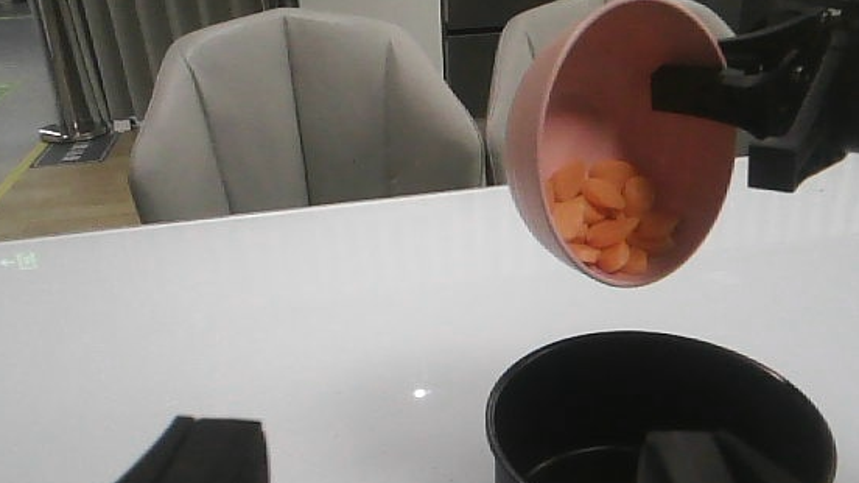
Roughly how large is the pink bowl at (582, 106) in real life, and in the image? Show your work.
Actual size: about 13.1 cm
Edge pixels: (560, 257), (691, 15)
Size in pixels = sqrt((691 - 560)^2 + (257 - 15)^2) = 275 px
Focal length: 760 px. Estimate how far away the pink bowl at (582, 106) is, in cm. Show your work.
Distance = focal length * actual size / size in pixels = 760 * 13.1 / 275 = 36.2 cm
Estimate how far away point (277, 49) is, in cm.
112.2
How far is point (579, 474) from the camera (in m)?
0.478
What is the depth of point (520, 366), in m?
0.441
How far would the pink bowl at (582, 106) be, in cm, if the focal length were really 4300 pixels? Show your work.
Distance = focal length * actual size / size in pixels = 4300 * 13.1 / 275 = 204.8 cm
